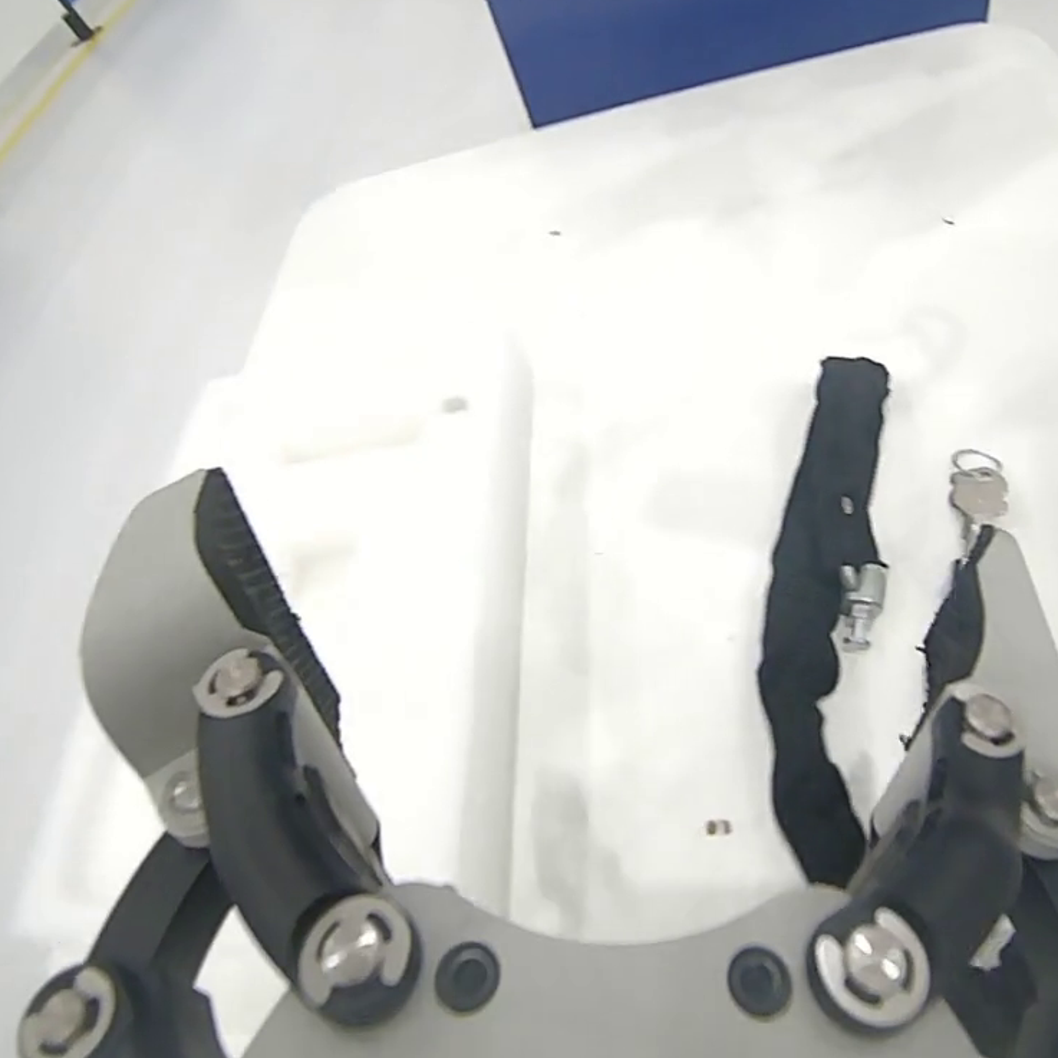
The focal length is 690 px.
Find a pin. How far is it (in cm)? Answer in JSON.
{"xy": [869, 593], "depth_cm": 27.8}
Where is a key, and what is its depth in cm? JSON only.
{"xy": [974, 494], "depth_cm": 30.2}
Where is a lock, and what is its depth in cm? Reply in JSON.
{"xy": [810, 587], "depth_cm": 27.8}
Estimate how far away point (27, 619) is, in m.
1.263
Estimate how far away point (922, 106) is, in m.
0.460
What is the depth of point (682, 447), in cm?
35.8
